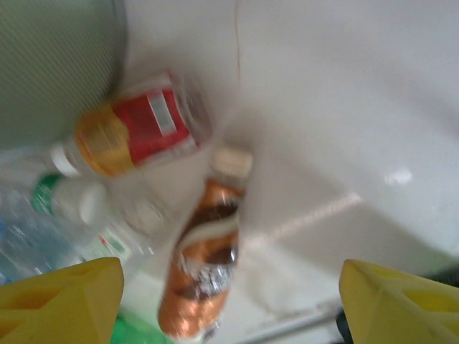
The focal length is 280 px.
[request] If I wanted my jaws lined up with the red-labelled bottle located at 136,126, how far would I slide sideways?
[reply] Left 6.5 centimetres
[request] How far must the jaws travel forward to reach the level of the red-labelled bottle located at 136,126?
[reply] ~11.7 centimetres
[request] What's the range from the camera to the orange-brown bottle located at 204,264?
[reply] ~21.3 centimetres
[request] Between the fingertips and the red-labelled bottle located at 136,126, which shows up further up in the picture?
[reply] The red-labelled bottle located at 136,126
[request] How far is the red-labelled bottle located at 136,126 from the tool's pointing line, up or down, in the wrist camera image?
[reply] Up 1.3 centimetres
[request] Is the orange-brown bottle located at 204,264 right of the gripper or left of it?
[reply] Left
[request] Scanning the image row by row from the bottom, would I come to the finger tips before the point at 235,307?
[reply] No
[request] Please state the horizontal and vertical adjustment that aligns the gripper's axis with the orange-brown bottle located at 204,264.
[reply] Left 2.0 centimetres, then down 8.6 centimetres
